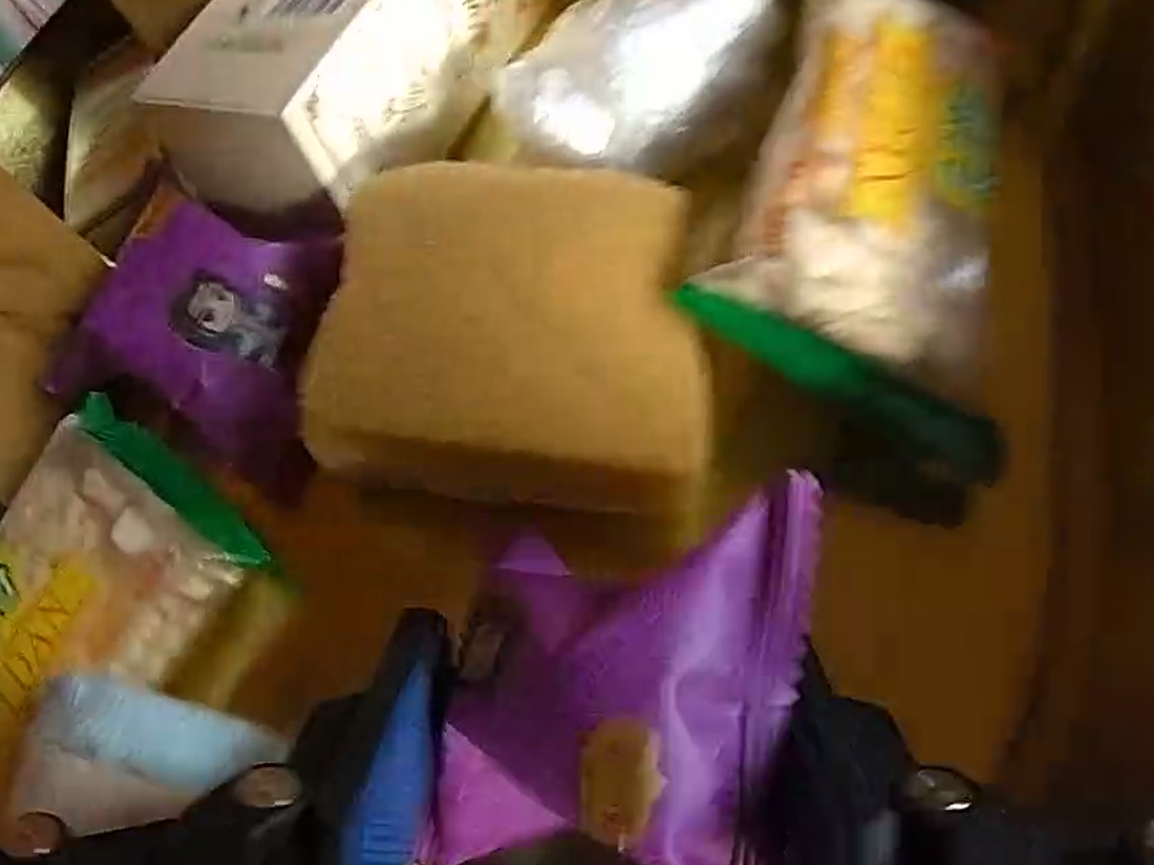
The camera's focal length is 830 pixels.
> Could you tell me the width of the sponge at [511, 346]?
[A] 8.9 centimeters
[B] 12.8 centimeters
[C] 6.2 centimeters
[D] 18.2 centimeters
[C]
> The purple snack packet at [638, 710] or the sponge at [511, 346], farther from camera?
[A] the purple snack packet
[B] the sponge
[B]
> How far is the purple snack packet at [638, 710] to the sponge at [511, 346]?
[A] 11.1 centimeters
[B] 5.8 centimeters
[B]
